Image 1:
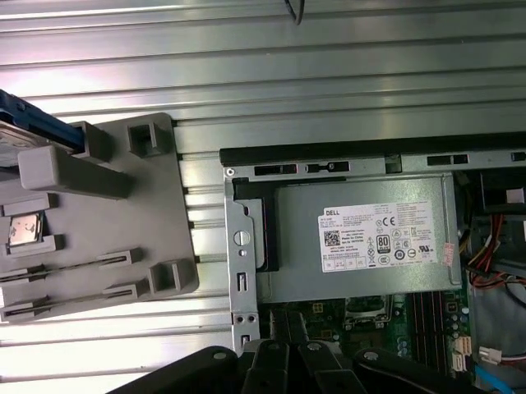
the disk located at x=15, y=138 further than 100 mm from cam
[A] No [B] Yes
B

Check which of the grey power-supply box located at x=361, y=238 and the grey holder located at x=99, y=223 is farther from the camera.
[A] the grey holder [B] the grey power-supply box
A

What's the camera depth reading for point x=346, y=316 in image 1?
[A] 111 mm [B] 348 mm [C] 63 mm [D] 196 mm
B

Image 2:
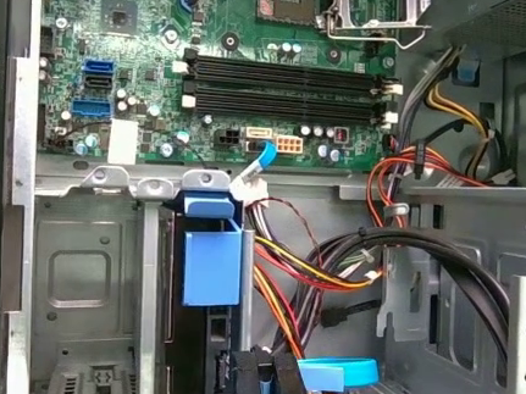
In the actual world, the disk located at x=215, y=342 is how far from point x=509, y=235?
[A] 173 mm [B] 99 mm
A

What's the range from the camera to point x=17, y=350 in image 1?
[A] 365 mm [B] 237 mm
A

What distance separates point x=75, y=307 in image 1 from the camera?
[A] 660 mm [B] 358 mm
B

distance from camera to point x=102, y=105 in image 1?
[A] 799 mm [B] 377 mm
B

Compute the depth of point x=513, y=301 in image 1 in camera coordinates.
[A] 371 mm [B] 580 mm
A

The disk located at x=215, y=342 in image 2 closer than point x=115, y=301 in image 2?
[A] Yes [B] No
A

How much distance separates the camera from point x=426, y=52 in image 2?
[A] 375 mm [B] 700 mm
A

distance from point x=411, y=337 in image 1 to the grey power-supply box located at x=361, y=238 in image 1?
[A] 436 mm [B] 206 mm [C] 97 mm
B

